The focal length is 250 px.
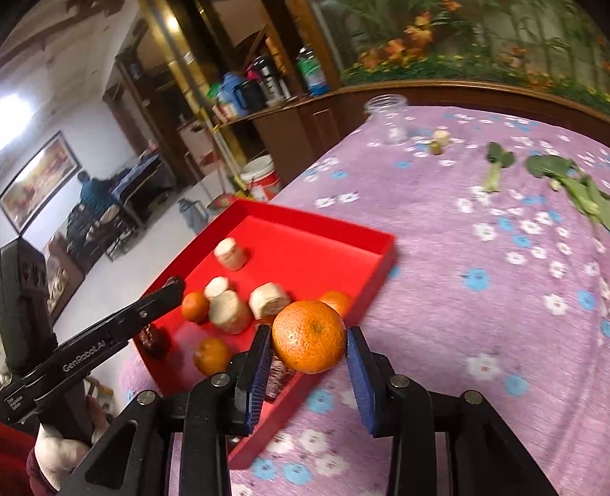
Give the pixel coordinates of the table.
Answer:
(495, 296)

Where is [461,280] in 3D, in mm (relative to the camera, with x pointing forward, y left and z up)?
(192, -139, -27)

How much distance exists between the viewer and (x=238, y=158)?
2.069 m

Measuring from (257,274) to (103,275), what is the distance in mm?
3542

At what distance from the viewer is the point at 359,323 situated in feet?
0.660

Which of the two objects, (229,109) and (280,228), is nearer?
(280,228)

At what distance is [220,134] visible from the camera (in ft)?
6.177

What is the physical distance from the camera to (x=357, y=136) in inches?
19.37

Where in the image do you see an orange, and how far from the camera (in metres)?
[309, 337], 0.105 metres

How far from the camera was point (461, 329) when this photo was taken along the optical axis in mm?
162

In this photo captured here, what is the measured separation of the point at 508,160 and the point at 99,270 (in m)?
4.210

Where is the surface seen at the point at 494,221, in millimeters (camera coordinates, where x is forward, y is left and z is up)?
(220, -209, 34)

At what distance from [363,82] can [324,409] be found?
1482 mm

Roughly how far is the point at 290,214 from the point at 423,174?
0.661ft

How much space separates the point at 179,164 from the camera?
3216mm

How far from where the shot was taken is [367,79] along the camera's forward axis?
3.733 ft

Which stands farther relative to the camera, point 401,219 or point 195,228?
point 195,228

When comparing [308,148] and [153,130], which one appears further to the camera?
[153,130]

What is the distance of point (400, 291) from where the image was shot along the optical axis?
209 mm
